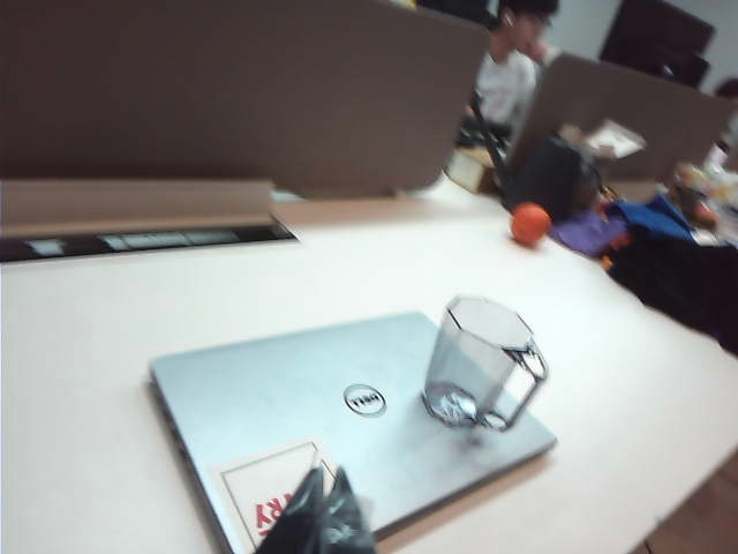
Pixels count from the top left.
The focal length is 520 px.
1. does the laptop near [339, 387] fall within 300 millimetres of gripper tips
nope
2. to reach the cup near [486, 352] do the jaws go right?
yep
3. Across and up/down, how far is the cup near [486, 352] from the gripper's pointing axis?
right 96 millimetres and down 188 millimetres
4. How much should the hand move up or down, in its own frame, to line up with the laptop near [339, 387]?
down 251 millimetres
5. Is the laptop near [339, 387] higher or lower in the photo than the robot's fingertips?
higher
